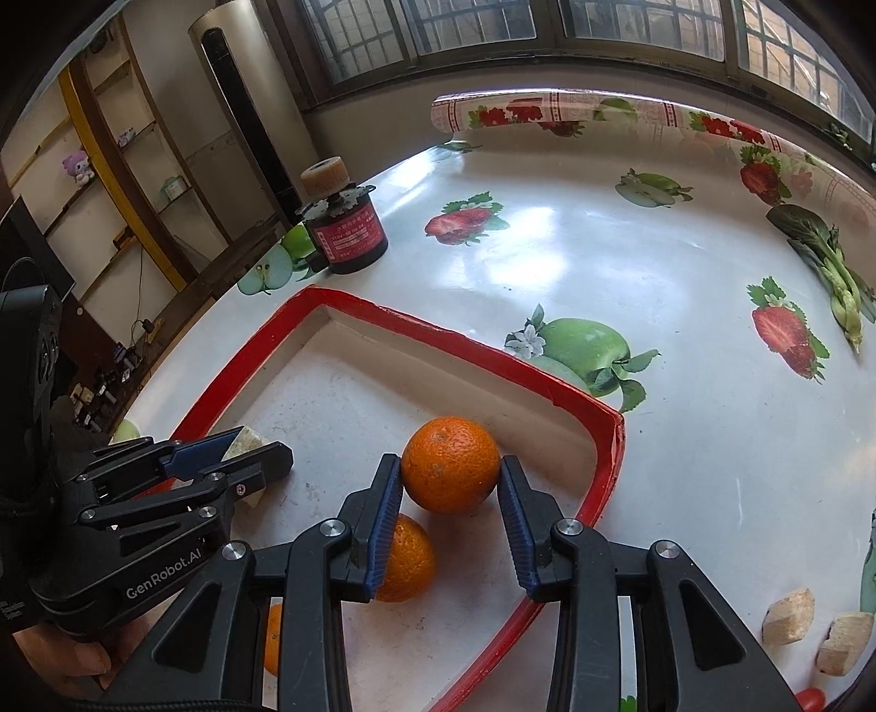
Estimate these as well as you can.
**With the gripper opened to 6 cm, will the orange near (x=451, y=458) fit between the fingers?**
Yes.

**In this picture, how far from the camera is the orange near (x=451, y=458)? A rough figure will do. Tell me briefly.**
Somewhere near 11 cm.

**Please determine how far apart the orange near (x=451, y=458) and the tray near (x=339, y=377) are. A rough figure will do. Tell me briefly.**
Around 11 cm, point to point.

